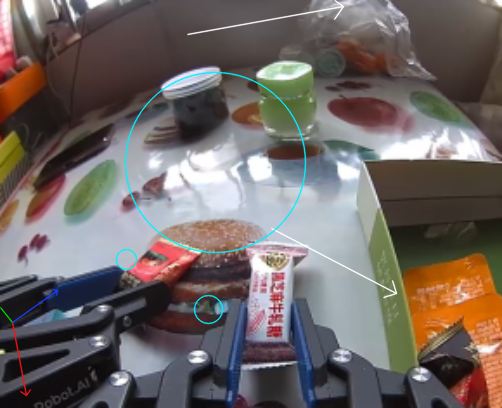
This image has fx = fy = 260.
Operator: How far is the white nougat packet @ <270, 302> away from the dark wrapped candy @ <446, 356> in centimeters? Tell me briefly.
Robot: 8.0 centimeters or so.
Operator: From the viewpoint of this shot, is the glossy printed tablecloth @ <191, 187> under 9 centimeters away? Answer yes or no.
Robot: No
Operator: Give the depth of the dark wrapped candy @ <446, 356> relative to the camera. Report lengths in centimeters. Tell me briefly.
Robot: Looks like 6.0 centimeters.
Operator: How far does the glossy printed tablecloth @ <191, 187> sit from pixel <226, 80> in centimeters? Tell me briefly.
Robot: Best guess: 27.5 centimeters.
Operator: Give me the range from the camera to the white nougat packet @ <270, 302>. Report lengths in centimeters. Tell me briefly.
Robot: Around 11.2 centimeters.
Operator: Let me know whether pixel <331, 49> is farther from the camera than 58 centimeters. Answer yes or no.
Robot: No
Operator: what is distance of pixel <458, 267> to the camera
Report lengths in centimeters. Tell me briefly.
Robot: The camera is 10.7 centimeters from pixel <458, 267>.
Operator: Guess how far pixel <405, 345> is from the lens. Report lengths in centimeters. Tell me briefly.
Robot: About 7.8 centimeters.
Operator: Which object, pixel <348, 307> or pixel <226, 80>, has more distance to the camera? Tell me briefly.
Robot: Pixel <226, 80> is the more distant one.
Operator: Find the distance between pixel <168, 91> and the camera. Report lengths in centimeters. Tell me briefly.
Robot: I'd estimate 25.8 centimeters.
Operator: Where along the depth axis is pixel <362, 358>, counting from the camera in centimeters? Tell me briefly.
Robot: 6.8 centimeters from the camera.
